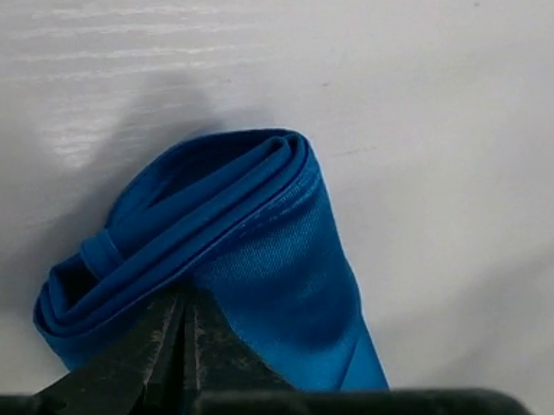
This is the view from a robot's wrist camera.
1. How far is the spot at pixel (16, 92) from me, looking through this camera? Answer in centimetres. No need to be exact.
Seen from the camera, the spot at pixel (16, 92) lies at a depth of 12 cm.
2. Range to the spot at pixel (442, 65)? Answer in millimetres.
Along the camera's viewing axis, the spot at pixel (442, 65) is 209 mm out.
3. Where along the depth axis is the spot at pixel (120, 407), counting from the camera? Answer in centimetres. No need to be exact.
Measured from the camera, the spot at pixel (120, 407) is 7 cm away.
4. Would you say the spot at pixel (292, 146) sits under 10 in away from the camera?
yep
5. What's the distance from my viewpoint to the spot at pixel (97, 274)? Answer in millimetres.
Looking through the camera, the spot at pixel (97, 274) is about 130 mm away.
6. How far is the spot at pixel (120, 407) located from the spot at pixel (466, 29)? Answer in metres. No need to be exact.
The real-world distance between the spot at pixel (120, 407) and the spot at pixel (466, 29) is approximately 0.19 m.
